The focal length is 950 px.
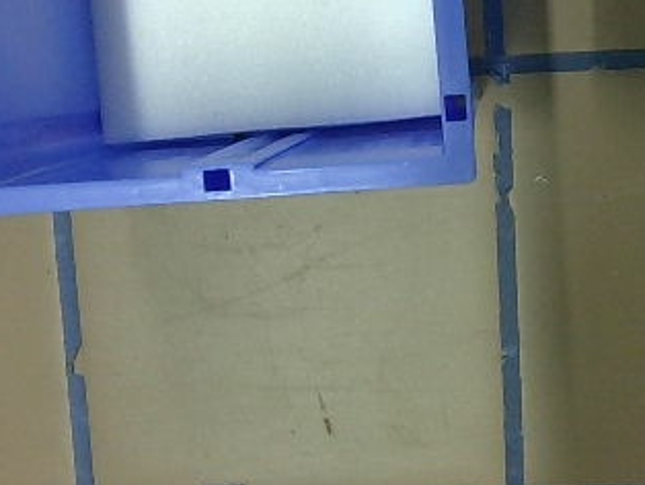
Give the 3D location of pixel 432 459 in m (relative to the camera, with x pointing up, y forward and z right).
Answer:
(-0.120, 0.537, 0.061)

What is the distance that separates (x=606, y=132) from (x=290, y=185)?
0.195 meters

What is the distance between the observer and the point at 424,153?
38.6 centimetres

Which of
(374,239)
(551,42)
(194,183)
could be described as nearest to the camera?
(194,183)

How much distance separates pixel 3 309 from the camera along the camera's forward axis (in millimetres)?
564

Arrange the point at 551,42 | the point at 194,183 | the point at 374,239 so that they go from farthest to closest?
the point at 374,239 > the point at 551,42 > the point at 194,183

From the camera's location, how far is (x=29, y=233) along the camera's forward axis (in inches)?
21.74

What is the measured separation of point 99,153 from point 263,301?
120mm

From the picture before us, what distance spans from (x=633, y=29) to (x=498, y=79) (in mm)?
75

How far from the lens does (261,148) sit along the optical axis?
44.4 cm

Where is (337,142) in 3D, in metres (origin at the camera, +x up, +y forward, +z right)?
(0.047, 0.446, 0.007)

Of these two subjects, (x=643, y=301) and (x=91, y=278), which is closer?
(x=643, y=301)

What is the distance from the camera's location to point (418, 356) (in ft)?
1.726

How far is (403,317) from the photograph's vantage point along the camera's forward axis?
523 mm

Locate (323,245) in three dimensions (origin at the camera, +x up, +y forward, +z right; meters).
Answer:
(-0.002, 0.523, 0.001)

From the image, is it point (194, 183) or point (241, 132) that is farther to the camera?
point (241, 132)

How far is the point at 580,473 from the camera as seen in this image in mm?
523

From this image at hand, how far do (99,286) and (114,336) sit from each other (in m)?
0.029

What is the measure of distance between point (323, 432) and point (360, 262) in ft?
0.327

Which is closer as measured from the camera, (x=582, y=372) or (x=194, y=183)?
(x=194, y=183)

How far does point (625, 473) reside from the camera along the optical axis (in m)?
0.518

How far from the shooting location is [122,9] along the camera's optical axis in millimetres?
481

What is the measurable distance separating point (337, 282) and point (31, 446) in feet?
0.659
